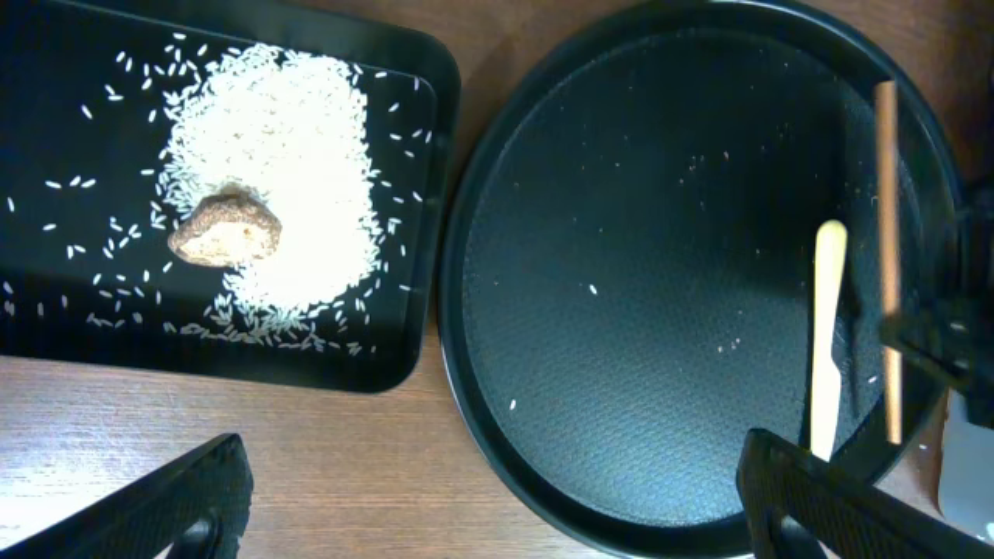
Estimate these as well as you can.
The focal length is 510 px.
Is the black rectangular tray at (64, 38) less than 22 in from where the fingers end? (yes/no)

Yes.

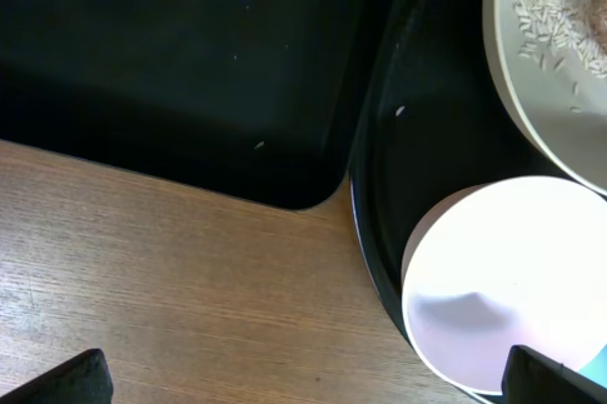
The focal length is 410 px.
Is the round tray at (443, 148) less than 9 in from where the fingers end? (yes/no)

Yes.

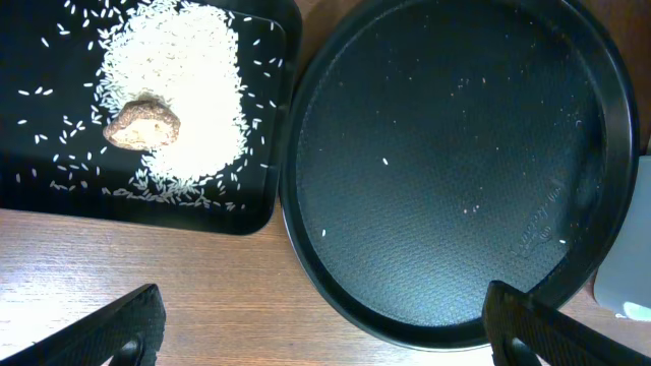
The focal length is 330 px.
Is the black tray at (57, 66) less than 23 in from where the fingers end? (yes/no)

Yes.

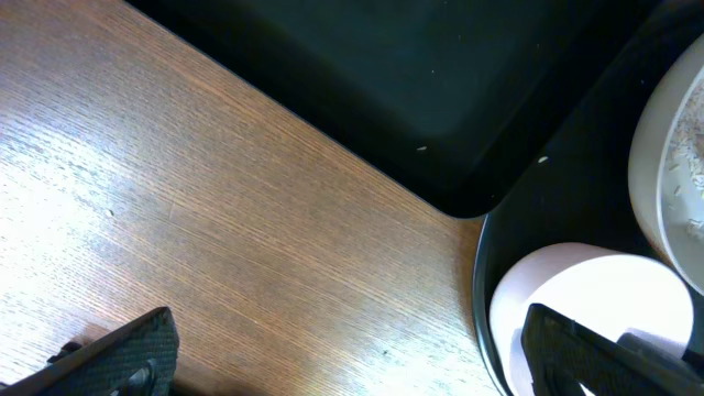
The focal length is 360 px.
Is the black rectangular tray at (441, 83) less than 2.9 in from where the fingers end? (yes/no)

No.

